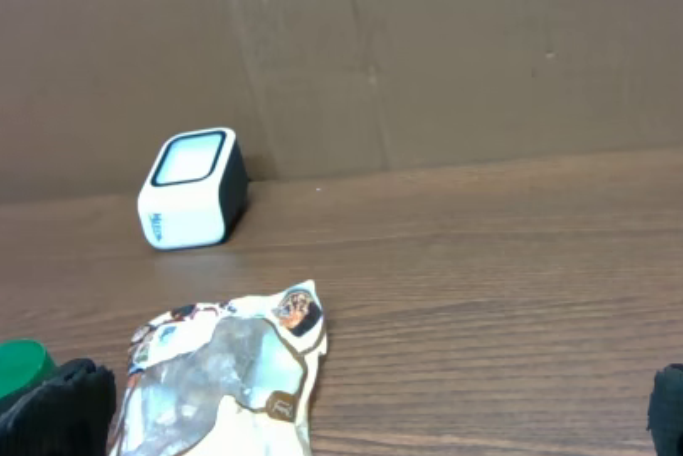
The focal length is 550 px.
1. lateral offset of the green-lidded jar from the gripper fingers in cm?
Left 20.8cm
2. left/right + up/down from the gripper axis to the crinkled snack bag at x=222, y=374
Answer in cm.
Left 10.8cm / down 17.6cm
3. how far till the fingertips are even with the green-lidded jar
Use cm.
Approximately 15.4cm
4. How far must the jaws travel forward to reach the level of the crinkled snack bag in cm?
Approximately 19.0cm
